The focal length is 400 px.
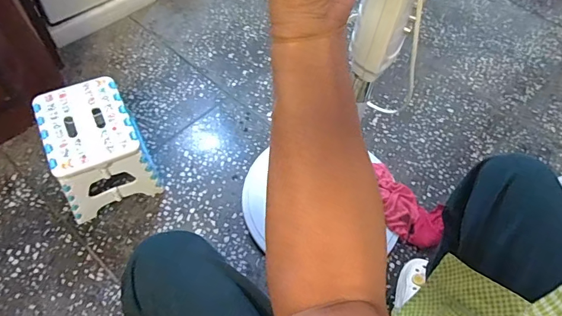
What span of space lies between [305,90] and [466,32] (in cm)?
119.3

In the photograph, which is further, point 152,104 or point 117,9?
point 117,9

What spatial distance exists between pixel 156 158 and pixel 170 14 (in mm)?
491

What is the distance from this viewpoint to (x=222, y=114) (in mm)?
995

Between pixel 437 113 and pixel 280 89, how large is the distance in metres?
0.920

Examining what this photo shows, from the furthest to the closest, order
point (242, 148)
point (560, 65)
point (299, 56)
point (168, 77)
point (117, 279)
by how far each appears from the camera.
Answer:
point (560, 65)
point (168, 77)
point (242, 148)
point (117, 279)
point (299, 56)

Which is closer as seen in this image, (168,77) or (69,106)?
(69,106)

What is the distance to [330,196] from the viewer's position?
0.788 ft

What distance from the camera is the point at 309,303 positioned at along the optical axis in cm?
23.3

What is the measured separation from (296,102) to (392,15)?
250 mm

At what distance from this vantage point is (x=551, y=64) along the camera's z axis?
1177 mm

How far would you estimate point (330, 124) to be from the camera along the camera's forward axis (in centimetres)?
24.0

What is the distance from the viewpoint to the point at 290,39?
222 millimetres

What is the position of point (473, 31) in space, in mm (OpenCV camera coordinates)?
(595, -393, 1234)

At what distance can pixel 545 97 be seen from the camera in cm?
110.3

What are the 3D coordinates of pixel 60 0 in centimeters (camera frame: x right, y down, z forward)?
(-57.7, -41.1, 104.3)

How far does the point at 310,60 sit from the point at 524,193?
1.316 ft

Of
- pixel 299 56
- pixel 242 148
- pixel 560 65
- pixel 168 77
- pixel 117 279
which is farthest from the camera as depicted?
pixel 560 65

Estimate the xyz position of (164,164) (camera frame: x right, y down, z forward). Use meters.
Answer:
(-0.264, 0.014, 0.906)

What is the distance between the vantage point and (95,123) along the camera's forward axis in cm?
76.0

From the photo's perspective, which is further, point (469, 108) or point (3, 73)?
point (469, 108)

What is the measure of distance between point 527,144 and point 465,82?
23.1 cm

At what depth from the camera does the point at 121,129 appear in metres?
0.753
